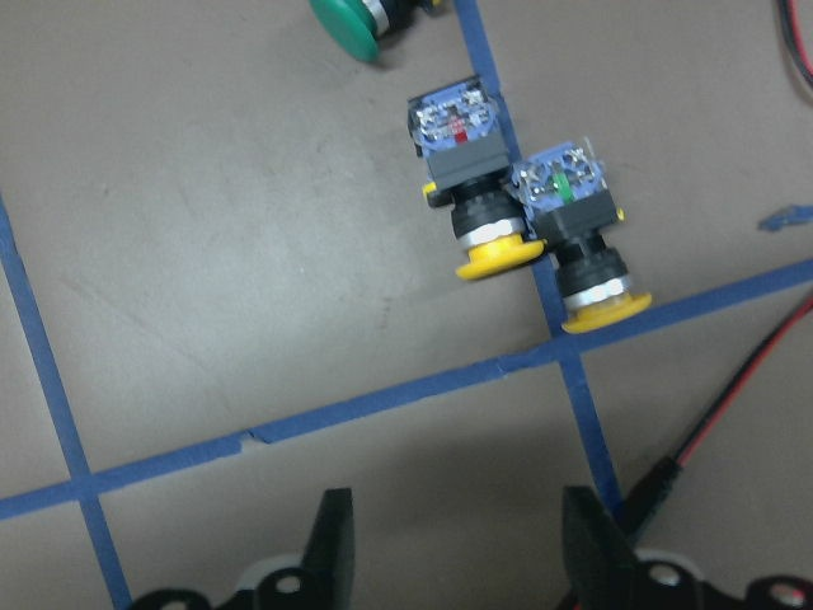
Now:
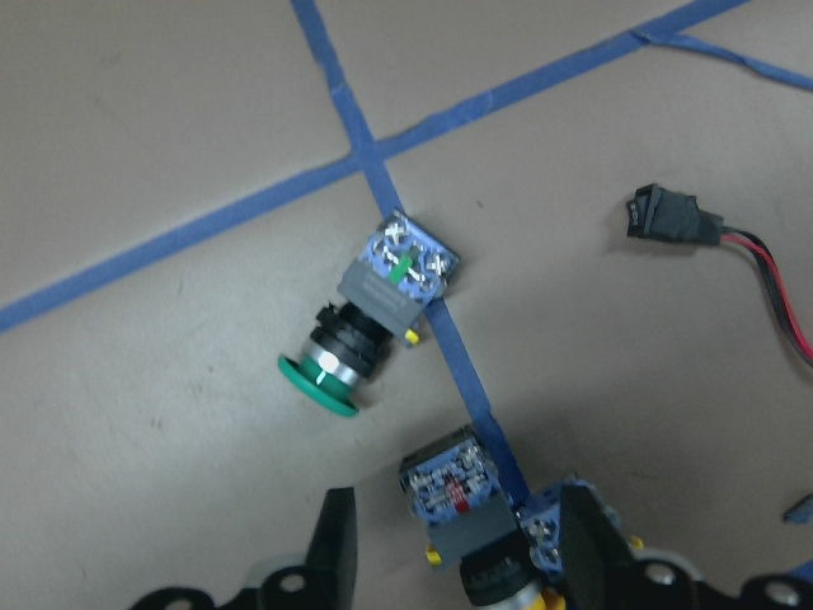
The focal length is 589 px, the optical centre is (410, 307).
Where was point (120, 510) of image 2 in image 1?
[147, 139]
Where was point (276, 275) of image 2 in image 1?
out of view
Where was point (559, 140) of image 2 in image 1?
out of view
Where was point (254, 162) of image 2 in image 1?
out of view
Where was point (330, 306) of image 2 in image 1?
out of view
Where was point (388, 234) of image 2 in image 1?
out of view
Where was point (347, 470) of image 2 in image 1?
[359, 128]
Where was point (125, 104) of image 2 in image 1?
out of view
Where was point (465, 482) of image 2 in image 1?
[467, 115]
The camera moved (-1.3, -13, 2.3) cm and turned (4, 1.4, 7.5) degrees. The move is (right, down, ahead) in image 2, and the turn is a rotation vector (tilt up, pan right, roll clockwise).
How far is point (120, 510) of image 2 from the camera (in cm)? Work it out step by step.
Same point in image 1: (147, 139)
Lens distortion: small
With the camera's turn undone = (147, 139) rotated by (-4, -1.4, -7.5) degrees = (117, 217)
Parallax in y = 217 − 510 = -293 px
Pixels from centre = 217 − 307 = -90 px
Depth = (focal length × move down − pixels from centre × move ahead) ÷ parallax = (589 × (-13) − (-90) × 2.3) ÷ (-293) = (-7657 − (-207)) ÷ (-293) = -7450 ÷ (-293) = 25.4 cm
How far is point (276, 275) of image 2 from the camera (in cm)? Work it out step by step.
Same point in image 1: out of view, so can't triangulate
Depth ≈ 25.7 cm
